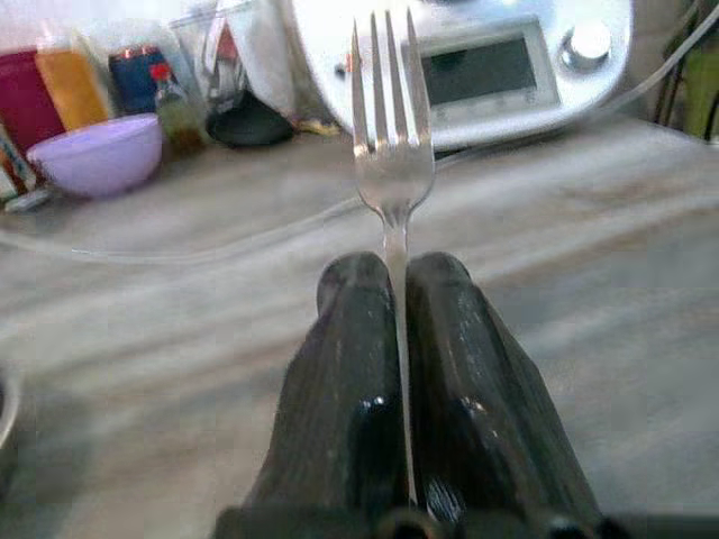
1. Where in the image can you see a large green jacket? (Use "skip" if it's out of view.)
skip
2. Depth to the point at (353, 238), please. I need it in mm.
320
3. What's the z-distance of the silver fork from the camera in mm? (Use "skip" if it's out of view.)
122
